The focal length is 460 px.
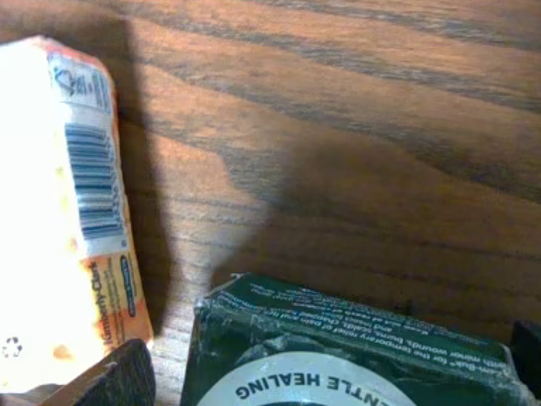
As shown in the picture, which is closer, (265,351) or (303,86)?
(265,351)

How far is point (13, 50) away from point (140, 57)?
0.096 ft

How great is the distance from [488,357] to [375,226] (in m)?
0.04

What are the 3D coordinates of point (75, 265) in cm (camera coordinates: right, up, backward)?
(-3.9, -1.3, -9.6)

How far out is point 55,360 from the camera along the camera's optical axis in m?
0.10

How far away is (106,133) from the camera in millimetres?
112

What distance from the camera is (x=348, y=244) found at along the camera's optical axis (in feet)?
0.34

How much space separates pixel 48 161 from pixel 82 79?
2.3cm

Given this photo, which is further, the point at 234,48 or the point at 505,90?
the point at 234,48

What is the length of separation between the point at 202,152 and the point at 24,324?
52mm

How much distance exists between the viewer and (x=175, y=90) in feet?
0.39

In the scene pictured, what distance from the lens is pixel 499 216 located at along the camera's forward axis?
0.09 metres

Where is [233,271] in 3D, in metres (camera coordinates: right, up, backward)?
(-0.009, -0.017, -0.114)

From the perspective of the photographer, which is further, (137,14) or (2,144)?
(137,14)

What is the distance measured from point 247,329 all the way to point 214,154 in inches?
1.86

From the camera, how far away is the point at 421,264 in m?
0.10

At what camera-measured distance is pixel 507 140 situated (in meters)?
0.09

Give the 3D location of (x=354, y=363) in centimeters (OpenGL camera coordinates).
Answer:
(1.4, -2.7, -7.6)

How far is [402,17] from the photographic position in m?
0.10

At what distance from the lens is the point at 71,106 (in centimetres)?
10.3

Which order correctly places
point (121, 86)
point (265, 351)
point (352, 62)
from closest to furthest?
point (265, 351) < point (352, 62) < point (121, 86)

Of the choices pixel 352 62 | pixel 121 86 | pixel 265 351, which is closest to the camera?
pixel 265 351

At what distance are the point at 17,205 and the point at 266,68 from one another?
0.06m
